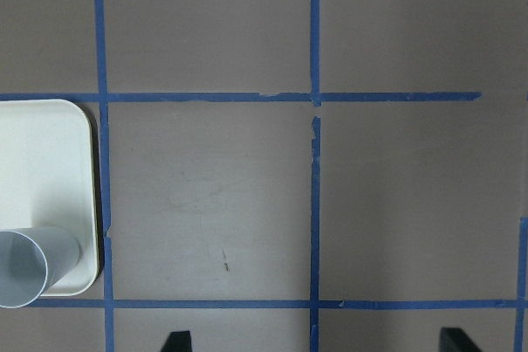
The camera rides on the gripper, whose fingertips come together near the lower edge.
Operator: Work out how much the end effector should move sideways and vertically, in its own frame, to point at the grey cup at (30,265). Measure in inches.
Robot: left 11.8 / down 2.3
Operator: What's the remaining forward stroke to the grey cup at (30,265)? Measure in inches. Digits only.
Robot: 11.4
